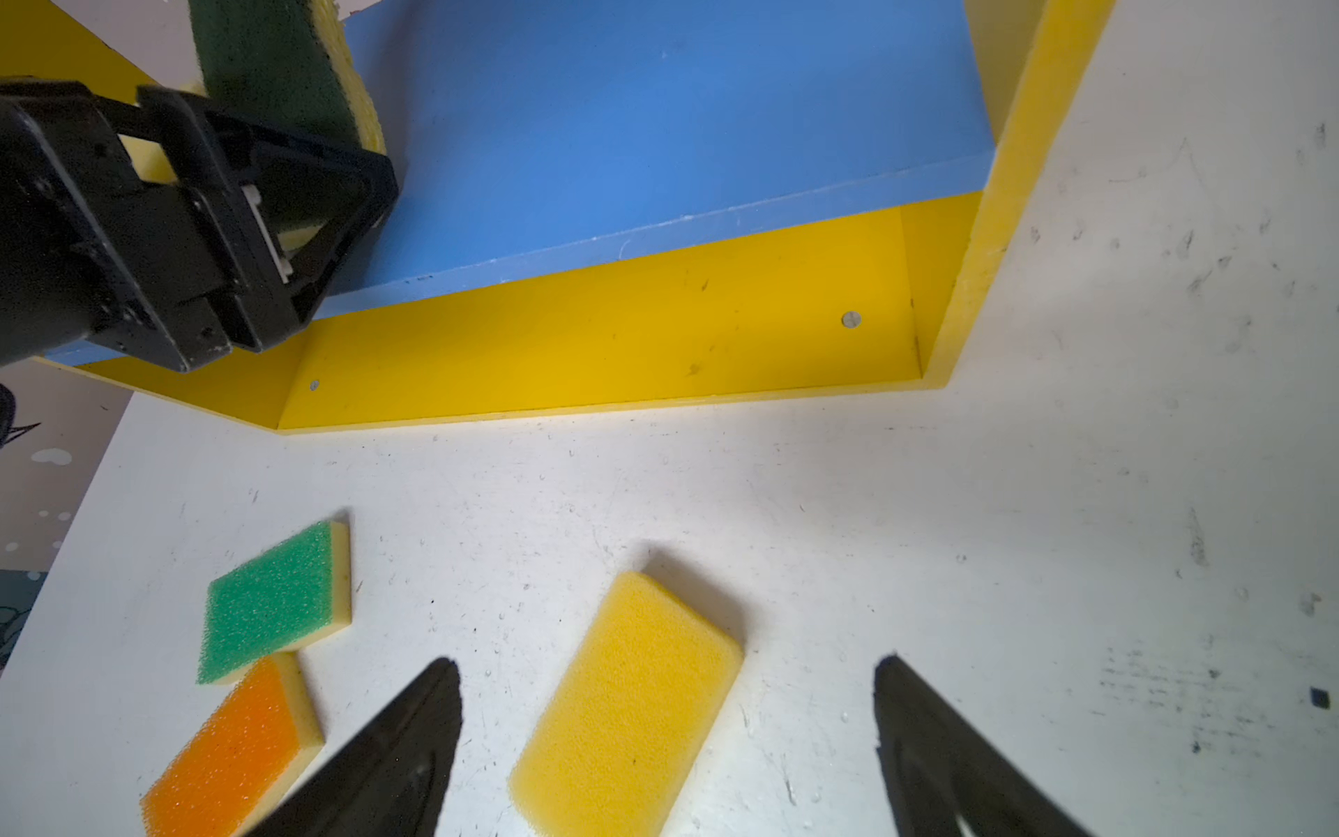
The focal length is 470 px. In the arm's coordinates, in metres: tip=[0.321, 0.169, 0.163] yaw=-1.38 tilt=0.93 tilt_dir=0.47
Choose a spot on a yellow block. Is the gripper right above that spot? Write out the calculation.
Yellow block: at (630, 703)
Where the gripper would land: (772, 649)
Offset right in the picture ≈ -0.065 m
Offset up in the picture ≈ -0.021 m
Picture right, in the arm's axes = (cos(yaw), sin(yaw)) = (cos(-1.38), sin(-1.38)) = (0.190, -0.982)
Picture up, in the arm's axes = (-sin(yaw), cos(yaw)) = (0.982, 0.190)
Move = offset right × picture right + offset up × picture up = -0.065 × (0.190, -0.982) + (-0.021) × (0.982, 0.190) = (-0.033, 0.060) m
New position = tip + move = (0.321, 0.169) + (-0.033, 0.060) = (0.288, 0.229) m
Length of the move = √((-0.033)² + 0.060²) = 0.068 m
Lined up (within 0.02 m)? 0.068 ≥ 0.02, so no
